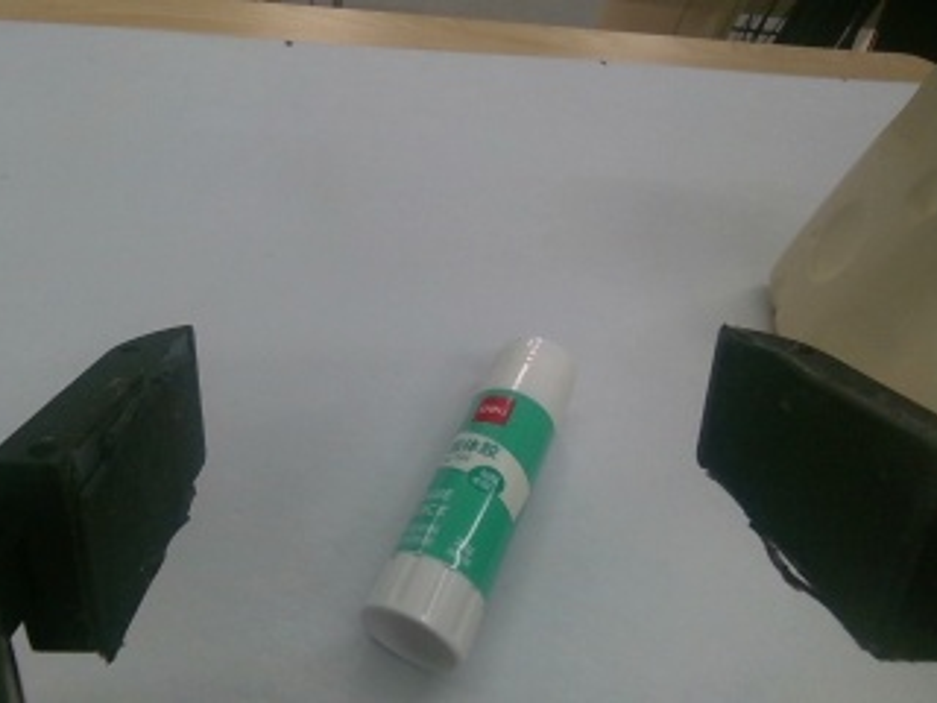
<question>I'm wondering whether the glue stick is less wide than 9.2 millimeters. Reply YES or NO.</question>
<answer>NO</answer>
